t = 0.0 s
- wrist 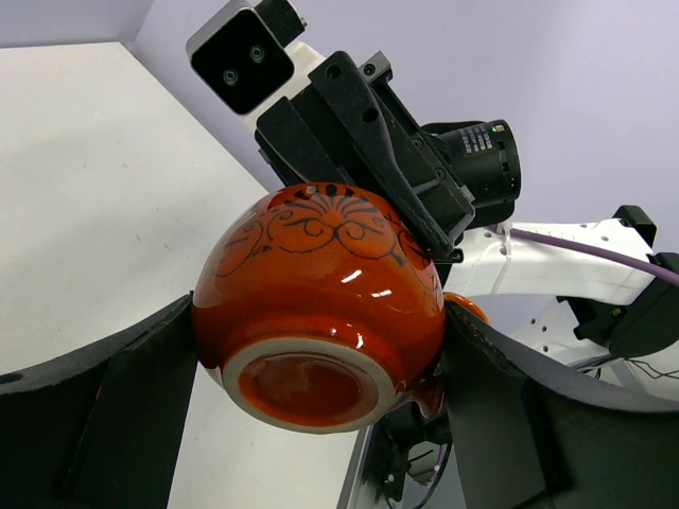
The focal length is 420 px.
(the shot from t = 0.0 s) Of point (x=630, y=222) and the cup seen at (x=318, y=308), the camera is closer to the cup seen at (x=318, y=308).
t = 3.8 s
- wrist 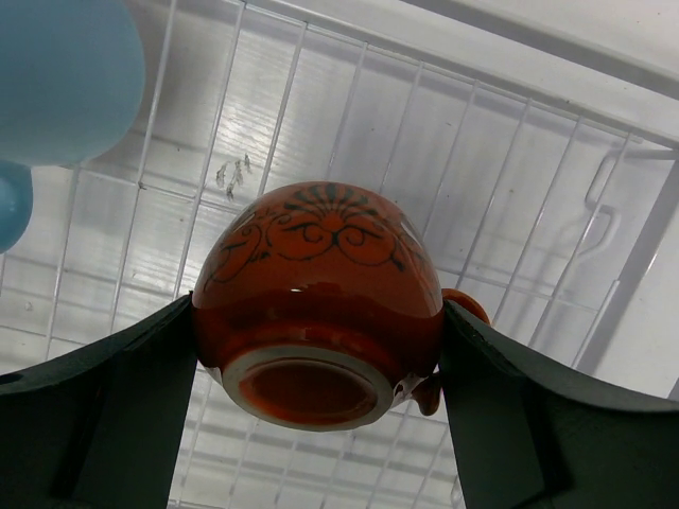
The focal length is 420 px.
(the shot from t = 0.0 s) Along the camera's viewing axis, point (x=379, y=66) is 205 millimetres out.
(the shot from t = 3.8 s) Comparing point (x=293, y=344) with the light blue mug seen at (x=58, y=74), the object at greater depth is the light blue mug seen at (x=58, y=74).
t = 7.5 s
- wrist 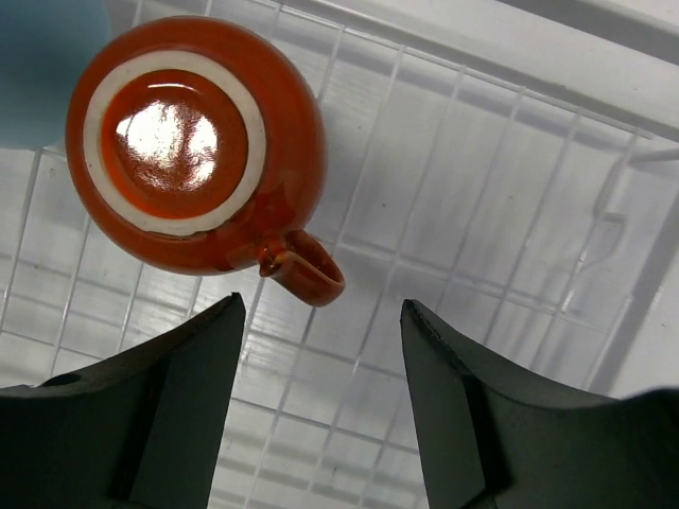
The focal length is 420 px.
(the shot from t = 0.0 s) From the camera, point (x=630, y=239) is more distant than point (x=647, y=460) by 305 millimetres.
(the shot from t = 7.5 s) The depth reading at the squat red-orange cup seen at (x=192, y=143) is 125 millimetres.
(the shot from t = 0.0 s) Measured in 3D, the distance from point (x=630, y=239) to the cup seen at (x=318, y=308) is 360 millimetres.
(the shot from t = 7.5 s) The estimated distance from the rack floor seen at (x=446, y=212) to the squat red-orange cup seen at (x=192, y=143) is 141 millimetres.
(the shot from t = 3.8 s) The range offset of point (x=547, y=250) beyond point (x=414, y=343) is 140 millimetres.
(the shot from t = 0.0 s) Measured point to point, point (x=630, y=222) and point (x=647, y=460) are 396 millimetres apart.
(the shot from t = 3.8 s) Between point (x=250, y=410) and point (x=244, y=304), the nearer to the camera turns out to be point (x=244, y=304).
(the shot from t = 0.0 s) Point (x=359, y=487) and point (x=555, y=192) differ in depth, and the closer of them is point (x=359, y=487).
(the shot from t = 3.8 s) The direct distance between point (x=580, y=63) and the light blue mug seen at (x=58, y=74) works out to 248 millimetres.
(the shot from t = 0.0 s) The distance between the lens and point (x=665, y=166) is 616 millimetres.
